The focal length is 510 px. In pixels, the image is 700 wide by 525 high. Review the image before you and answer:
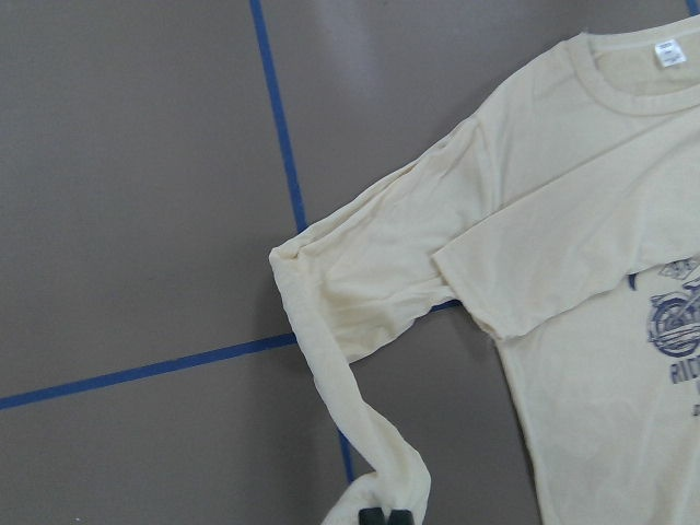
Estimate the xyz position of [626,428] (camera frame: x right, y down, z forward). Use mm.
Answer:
(235, 139, 432)

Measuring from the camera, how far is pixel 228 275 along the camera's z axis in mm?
456

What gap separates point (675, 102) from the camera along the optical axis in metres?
0.462

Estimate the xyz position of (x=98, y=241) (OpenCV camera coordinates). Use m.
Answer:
(-0.229, -0.022, 0.463)

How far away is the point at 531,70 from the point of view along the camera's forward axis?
466 mm

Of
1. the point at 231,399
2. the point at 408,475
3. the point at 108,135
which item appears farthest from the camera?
the point at 108,135

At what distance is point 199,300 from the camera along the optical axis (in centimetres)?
45.4

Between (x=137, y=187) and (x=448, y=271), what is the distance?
294 millimetres

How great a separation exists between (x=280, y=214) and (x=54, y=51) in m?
0.272

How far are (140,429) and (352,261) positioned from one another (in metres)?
0.235

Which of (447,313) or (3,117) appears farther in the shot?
(3,117)

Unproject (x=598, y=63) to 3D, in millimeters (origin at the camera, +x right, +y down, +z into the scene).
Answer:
(229, -186, 468)

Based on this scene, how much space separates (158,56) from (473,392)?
1.388 feet

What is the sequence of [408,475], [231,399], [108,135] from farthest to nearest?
[108,135], [231,399], [408,475]

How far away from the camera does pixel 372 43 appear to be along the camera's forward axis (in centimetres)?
47.6

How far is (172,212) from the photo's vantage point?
0.464 metres

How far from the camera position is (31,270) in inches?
18.18

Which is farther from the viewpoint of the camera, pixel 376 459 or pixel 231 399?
pixel 231 399

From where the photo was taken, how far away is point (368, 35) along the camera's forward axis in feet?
1.564

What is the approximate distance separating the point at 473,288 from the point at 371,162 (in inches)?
5.73

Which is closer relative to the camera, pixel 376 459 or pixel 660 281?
pixel 376 459

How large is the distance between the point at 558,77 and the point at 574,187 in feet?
0.340

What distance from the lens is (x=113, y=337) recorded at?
1.484 ft
